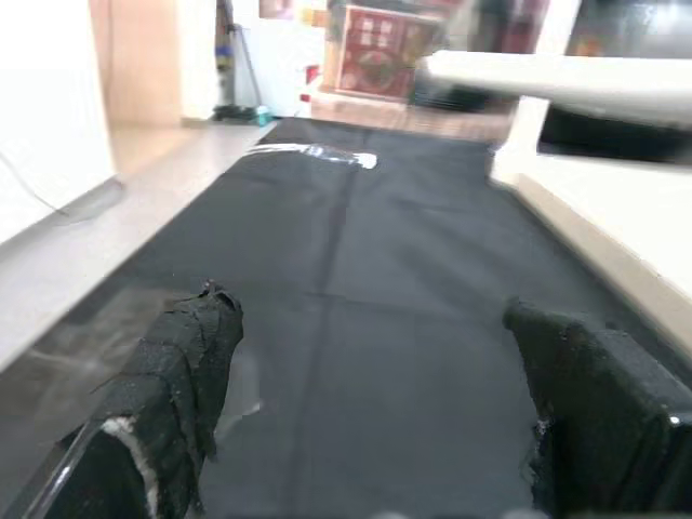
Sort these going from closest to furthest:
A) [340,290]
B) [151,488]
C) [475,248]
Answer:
[151,488]
[340,290]
[475,248]

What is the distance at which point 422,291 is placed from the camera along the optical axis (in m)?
0.321

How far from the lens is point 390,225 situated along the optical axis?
41.6 cm

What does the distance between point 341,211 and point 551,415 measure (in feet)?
1.184

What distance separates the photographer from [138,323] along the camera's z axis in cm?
25.5

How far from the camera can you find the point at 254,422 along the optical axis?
0.203 metres

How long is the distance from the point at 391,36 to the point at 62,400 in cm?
100.7

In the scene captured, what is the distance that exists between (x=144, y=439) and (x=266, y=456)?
0.140 meters

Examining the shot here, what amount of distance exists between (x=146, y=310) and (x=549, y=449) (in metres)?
0.246

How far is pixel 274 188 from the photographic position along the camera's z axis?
46.7cm

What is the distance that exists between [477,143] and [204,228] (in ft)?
1.820

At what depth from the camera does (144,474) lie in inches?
2.46

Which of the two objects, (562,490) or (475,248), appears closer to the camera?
(562,490)

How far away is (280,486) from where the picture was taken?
178 millimetres

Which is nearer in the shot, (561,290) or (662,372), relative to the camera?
(662,372)

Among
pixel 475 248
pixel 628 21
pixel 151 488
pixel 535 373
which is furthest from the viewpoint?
pixel 628 21

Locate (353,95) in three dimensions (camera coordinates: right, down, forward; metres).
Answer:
(0.006, -0.396, 1.065)

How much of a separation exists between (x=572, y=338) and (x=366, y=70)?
1062mm

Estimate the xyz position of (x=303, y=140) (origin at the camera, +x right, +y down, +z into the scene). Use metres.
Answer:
(-0.070, -0.176, 0.651)

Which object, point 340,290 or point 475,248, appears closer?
point 340,290

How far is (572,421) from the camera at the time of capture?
0.251ft

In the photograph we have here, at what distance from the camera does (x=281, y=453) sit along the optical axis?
0.626ft

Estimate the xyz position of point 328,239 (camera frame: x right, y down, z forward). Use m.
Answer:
(-0.019, -0.017, 0.378)
